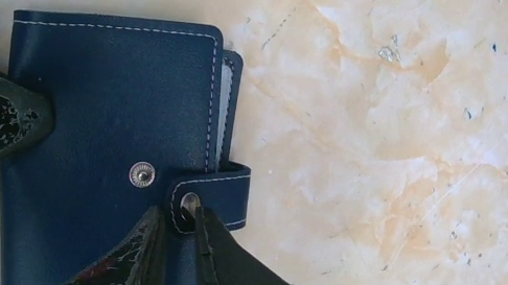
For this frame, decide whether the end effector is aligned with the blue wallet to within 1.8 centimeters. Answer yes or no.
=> no
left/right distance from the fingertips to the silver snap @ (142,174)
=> My estimate is 1.3 centimeters left.
